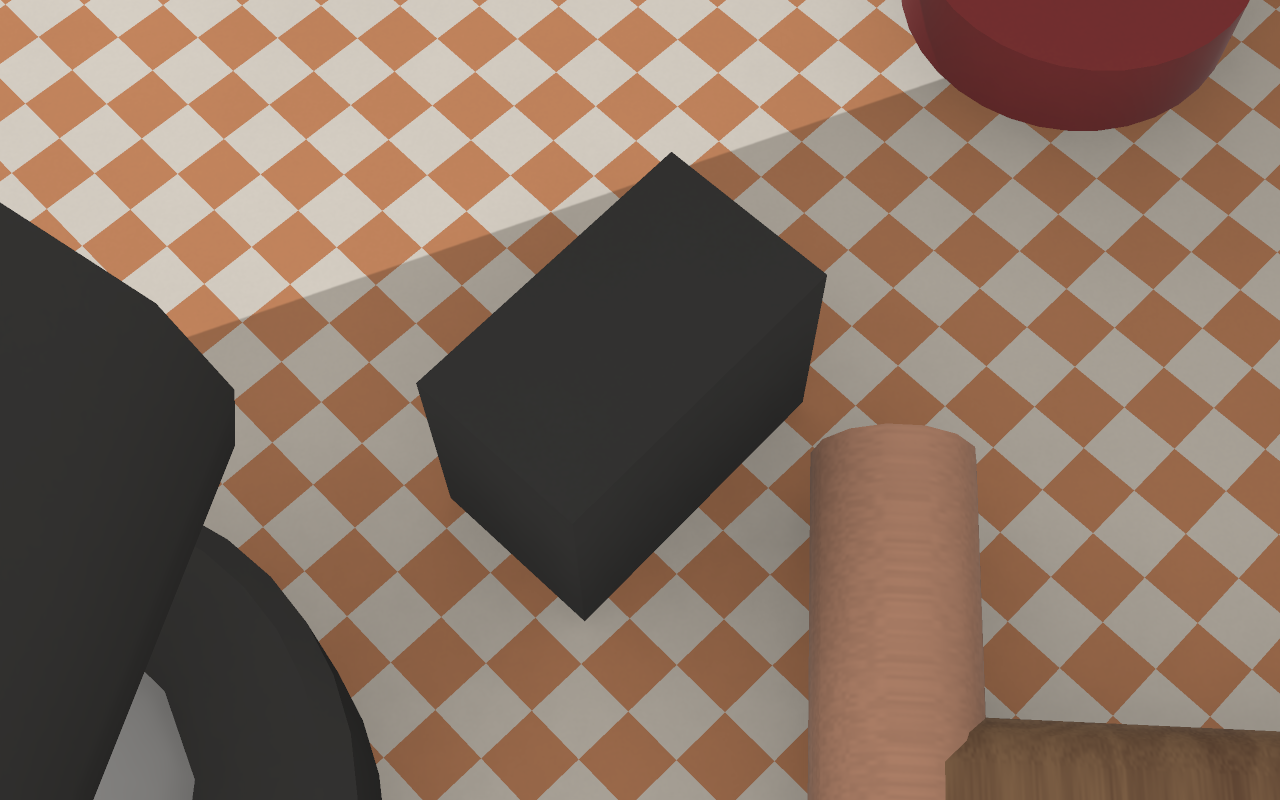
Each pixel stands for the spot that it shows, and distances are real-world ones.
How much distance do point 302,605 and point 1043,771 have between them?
121mm

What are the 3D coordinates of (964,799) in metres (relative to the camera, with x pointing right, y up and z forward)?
(0.046, -0.057, 0.238)

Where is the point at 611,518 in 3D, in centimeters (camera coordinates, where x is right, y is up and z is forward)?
(-0.4, -1.7, 24.8)

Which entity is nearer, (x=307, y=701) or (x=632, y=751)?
(x=307, y=701)

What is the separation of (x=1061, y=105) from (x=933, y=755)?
0.427 ft

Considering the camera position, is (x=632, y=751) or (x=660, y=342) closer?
(x=660, y=342)

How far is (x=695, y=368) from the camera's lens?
24.4cm

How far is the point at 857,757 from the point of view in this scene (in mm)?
242

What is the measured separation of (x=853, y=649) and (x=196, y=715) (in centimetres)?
9.5

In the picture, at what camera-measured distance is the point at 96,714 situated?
0.159 m

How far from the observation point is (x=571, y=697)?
0.887ft

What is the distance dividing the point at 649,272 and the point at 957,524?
2.40 inches

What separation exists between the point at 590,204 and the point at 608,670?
0.088 meters

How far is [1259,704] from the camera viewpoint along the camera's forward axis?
0.269 metres

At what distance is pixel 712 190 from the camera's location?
0.257m

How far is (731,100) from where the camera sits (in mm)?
318

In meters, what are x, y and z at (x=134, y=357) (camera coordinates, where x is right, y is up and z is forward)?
(-0.047, 0.004, 0.157)

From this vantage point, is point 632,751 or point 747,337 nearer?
point 747,337

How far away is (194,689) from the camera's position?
9.28 inches

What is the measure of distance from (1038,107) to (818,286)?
8.4 centimetres

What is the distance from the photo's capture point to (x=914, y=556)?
0.827 feet
